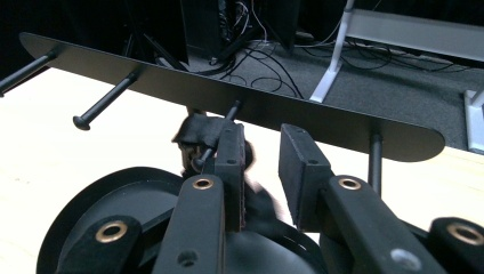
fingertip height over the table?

6.9 inches

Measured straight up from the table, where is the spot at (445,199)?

0.0 inches

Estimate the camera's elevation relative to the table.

10.4 inches

